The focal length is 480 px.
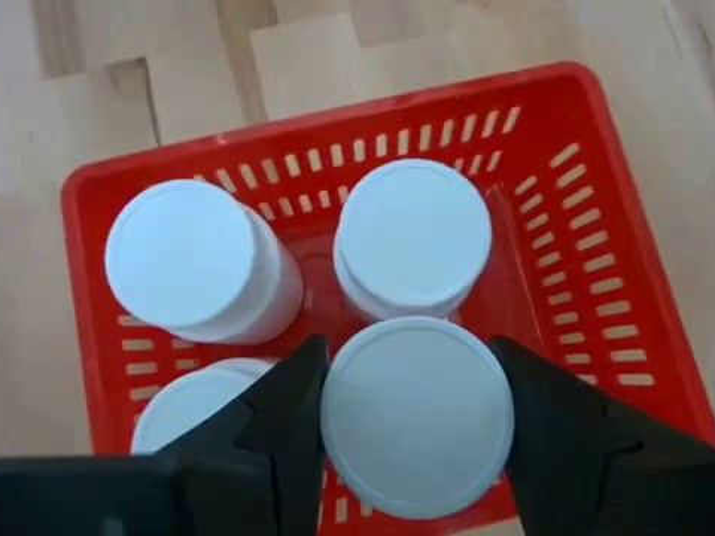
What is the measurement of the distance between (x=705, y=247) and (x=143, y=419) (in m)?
0.20

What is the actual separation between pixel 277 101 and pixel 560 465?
17.3cm

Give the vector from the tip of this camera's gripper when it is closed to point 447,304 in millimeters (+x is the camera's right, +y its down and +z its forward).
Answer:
(9, -12, 3)

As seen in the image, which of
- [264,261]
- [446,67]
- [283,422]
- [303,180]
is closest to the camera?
[283,422]

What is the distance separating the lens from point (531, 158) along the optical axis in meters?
0.16

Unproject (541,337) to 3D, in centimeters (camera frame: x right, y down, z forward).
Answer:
(6.7, 2.5, 17.3)

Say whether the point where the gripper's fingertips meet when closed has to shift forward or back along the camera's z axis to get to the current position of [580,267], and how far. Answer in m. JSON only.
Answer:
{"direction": "forward", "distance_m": 0.040}

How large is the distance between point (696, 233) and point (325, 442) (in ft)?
0.57

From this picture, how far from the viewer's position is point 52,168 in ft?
0.64

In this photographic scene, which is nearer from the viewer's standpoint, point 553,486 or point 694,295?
point 553,486

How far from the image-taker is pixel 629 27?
20.3 centimetres

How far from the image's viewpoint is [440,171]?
0.12 meters

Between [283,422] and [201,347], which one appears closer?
[283,422]

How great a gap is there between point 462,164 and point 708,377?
0.396 ft

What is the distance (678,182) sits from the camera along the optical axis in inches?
7.45

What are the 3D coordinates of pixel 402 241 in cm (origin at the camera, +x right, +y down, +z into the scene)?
(1.0, -0.6, 11.1)

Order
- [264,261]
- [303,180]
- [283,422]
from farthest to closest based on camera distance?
[303,180] → [264,261] → [283,422]

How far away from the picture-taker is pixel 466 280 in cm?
10.9

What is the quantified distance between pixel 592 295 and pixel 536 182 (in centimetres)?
4.2

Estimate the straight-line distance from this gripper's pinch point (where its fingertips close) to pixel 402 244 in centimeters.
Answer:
2.6

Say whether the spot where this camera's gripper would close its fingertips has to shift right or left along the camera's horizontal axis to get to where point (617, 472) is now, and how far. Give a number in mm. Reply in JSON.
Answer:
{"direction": "right", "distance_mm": 20}

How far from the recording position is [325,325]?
176mm

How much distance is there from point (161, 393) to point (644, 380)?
0.420 feet

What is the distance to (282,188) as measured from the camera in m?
0.16

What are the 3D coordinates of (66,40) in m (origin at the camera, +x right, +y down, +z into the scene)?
(-0.124, -0.097, 0.207)

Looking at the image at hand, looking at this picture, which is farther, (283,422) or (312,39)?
(312,39)

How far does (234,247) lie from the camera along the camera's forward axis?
11.2cm
